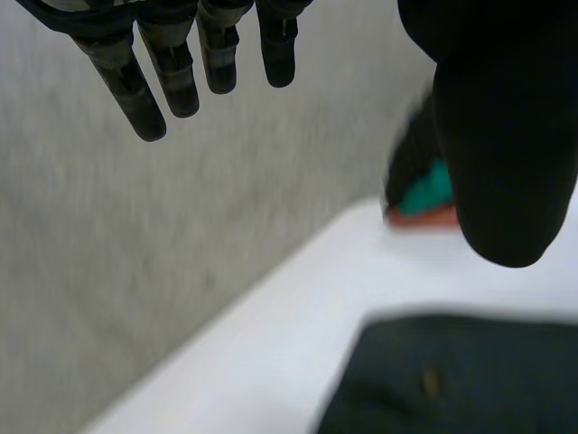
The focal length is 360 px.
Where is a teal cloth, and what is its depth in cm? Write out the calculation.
Location: (430, 193)
Endpoints: (416, 182), (443, 205)
Size in the image = sqrt((443 - 416)^2 + (205 - 182)^2) = 35 px
Physical size ≈ 5.4 cm
Distance from the camera = focal length * physical size / size in the image = 360 * 5.4 / 35 = 55.5 cm
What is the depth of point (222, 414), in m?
0.406
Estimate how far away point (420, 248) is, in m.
0.536
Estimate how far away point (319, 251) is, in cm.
74.4
